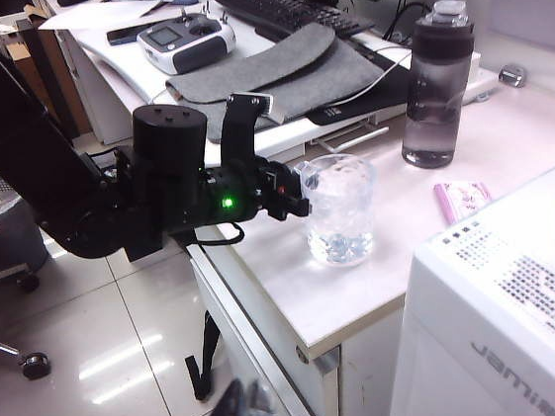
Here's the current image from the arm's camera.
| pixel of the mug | (340, 210) |
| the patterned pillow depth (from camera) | no patterned pillow visible |
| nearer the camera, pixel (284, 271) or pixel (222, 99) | pixel (284, 271) |
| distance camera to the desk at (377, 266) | 48.2 cm |
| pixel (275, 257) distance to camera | 50.8 cm |
